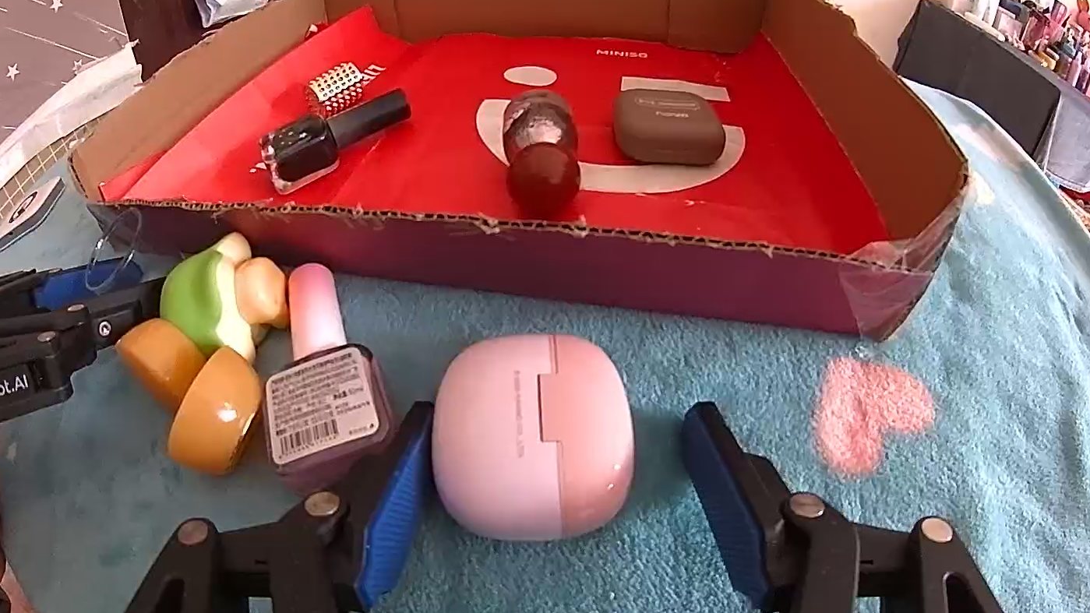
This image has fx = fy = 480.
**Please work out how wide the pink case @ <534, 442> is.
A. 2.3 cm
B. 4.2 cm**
B

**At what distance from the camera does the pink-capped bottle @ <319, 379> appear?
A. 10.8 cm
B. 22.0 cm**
A

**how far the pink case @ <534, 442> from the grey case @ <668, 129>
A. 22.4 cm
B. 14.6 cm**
B

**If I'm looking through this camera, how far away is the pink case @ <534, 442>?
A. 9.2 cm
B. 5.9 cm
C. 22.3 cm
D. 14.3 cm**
A

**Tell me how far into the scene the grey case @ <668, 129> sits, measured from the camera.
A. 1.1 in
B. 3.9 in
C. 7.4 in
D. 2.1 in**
C

